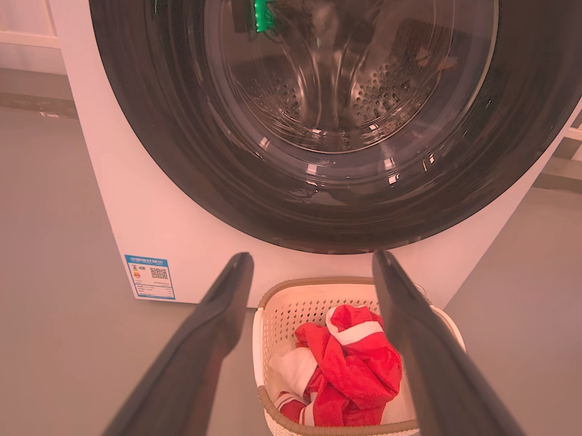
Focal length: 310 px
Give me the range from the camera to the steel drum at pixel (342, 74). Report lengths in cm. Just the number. 34.3
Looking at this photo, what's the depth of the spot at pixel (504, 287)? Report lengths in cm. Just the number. 69.9
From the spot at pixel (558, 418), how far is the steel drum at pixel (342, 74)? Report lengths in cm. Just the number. 65.1
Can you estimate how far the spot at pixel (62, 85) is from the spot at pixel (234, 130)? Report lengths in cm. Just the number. 107.1
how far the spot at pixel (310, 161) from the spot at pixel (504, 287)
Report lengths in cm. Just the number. 61.9
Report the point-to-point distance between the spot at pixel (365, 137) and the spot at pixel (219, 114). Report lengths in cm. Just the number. 18.0
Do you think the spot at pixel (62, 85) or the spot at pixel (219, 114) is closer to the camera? spot at pixel (219, 114)
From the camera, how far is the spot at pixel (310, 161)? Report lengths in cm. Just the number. 39.7
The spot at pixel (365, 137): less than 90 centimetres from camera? yes
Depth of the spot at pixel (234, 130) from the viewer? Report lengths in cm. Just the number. 36.2
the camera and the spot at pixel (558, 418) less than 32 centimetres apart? no
